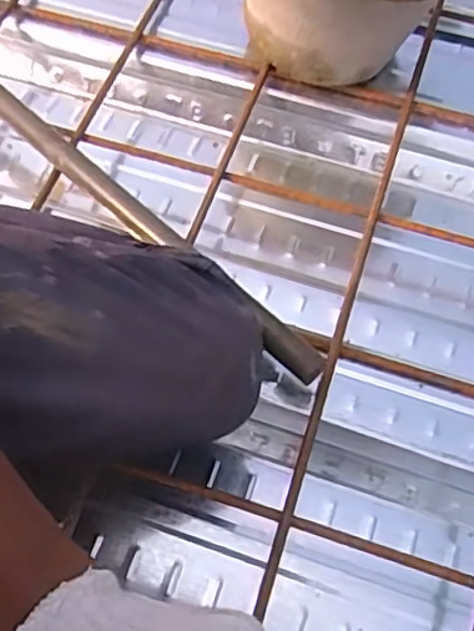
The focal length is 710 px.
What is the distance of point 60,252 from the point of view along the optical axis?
0.45 metres

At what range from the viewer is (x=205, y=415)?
0.46m

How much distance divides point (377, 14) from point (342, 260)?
0.741 ft

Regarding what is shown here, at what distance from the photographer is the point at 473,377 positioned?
58.7cm

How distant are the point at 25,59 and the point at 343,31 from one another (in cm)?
37.7

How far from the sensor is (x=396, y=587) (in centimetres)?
56.6

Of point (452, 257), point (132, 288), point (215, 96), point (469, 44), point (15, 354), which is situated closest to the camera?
point (15, 354)

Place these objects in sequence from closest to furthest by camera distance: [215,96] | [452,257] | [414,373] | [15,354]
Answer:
[15,354], [414,373], [452,257], [215,96]

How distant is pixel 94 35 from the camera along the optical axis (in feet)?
2.56

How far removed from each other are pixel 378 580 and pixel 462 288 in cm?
29.1

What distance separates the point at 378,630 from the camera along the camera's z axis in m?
0.55

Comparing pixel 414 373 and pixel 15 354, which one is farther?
pixel 414 373

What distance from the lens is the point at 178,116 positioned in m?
0.78

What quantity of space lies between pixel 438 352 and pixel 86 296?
308 millimetres

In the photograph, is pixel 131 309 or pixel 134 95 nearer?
pixel 131 309

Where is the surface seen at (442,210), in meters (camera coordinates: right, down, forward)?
(0.213, -0.110, 0.736)

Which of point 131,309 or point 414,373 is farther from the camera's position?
point 414,373

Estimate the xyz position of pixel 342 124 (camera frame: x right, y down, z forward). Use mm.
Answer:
(110, -200, 738)

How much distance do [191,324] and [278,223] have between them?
28.7 centimetres

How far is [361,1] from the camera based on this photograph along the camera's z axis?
600 millimetres

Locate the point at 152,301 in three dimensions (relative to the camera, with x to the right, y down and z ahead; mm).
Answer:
(-54, -9, 451)

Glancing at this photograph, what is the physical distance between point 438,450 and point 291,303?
173 millimetres

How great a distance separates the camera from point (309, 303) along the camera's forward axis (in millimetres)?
622
